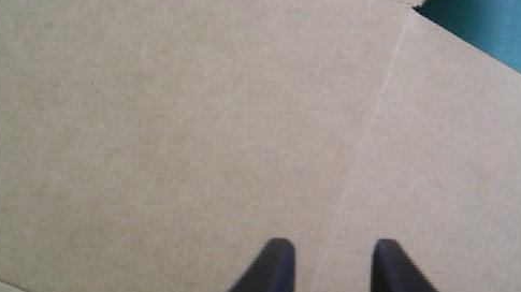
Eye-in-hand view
What's the fingertip-to-target distance if the target is the box at (199, 98)? Answer: about 16.7 cm
